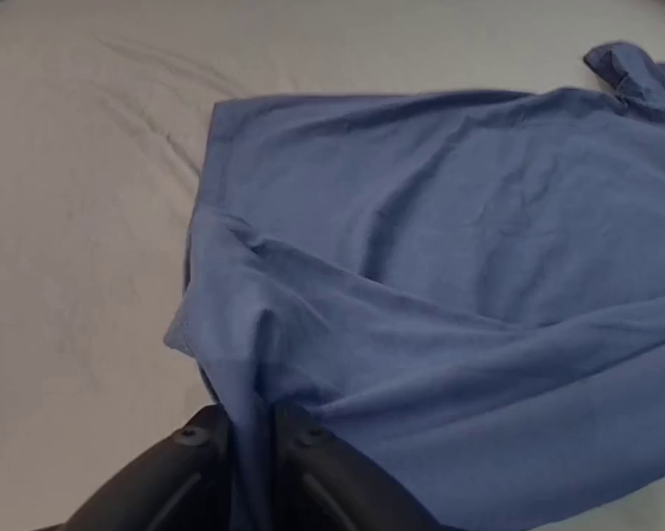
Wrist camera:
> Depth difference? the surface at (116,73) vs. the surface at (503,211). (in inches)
Roughly 5.7 inches.
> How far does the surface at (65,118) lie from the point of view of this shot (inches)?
Roughly 14.6 inches.
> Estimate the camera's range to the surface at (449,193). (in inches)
Roughly 11.2 inches.
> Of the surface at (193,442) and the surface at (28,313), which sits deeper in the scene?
The surface at (28,313).
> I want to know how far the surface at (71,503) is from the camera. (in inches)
Roughly 7.1 inches.
